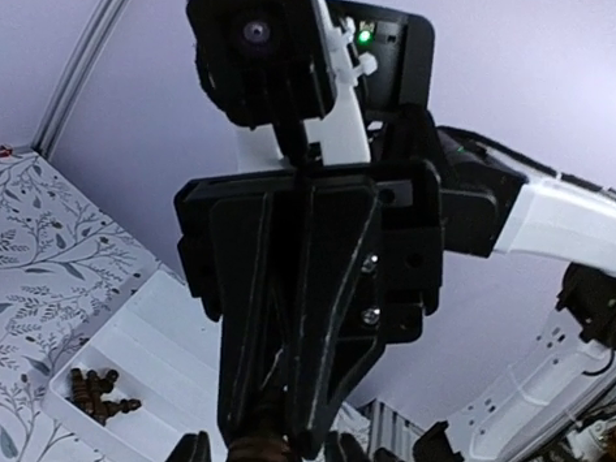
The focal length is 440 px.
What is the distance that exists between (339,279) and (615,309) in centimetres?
35.2

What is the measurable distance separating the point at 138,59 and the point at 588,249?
2.142 ft

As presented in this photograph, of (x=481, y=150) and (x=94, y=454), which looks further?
(x=94, y=454)

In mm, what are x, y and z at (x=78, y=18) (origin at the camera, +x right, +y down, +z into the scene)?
(-350, -332, 570)

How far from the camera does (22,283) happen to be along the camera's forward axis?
1.390 feet

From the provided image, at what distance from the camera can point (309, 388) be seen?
0.095 meters

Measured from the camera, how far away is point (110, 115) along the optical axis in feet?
2.176

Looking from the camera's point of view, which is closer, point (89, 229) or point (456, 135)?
point (456, 135)

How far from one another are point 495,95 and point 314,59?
20.64 inches

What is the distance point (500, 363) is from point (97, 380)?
0.597m

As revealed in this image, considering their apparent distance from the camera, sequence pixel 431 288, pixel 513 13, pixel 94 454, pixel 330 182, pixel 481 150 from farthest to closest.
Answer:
pixel 513 13, pixel 94 454, pixel 481 150, pixel 431 288, pixel 330 182

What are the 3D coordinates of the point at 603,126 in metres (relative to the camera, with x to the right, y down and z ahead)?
(0.430, -0.147, 0.535)

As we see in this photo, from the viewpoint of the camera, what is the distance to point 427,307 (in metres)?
0.172

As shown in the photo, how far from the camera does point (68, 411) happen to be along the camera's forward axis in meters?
0.321

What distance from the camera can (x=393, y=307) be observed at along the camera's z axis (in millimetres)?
163

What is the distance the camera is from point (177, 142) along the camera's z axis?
0.654m

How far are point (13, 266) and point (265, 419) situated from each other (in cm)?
47.1

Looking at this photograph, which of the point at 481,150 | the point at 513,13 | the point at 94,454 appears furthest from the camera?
the point at 513,13

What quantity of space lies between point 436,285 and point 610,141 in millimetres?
561

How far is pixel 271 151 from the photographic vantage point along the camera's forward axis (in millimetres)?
163

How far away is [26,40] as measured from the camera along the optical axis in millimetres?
502

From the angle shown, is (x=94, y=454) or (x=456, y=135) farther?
(x=94, y=454)

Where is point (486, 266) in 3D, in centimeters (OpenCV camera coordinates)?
(26.7, 5.2, 62.8)
